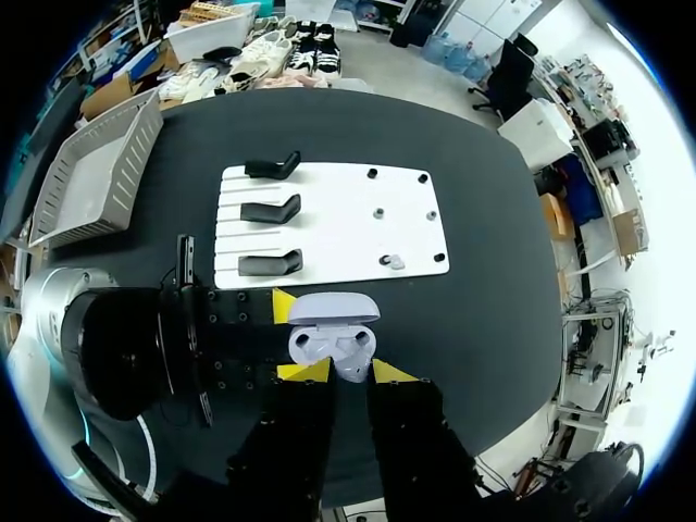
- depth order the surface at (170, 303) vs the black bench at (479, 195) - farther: the black bench at (479, 195)
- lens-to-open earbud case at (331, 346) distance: 11 cm
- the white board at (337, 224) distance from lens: 27 cm
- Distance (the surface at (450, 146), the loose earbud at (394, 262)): 29 cm
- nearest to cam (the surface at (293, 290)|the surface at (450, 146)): the surface at (293, 290)
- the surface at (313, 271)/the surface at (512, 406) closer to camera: the surface at (313, 271)
